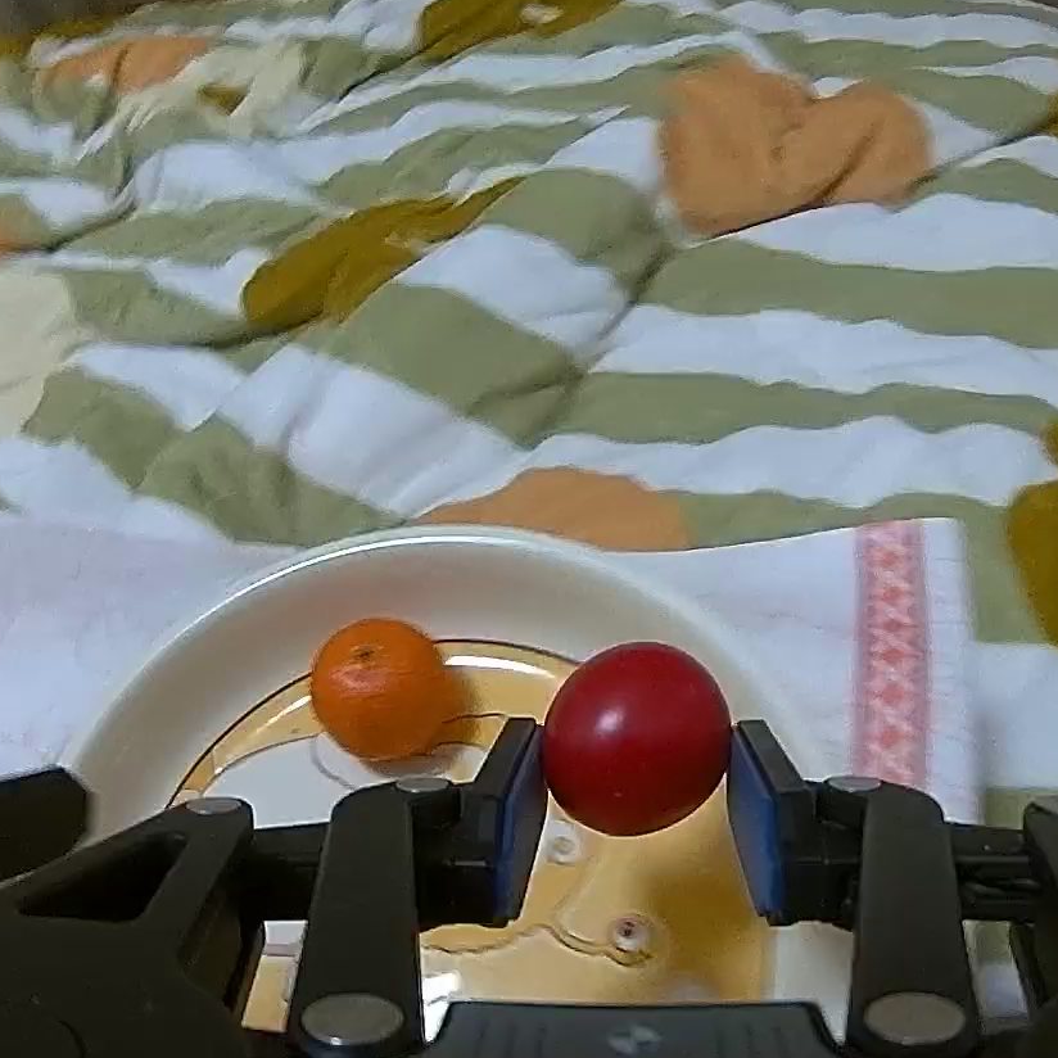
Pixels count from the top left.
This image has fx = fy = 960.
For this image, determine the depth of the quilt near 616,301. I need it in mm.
632 millimeters.
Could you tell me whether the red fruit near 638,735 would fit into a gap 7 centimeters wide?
Yes.
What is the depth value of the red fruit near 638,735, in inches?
5.3 inches.
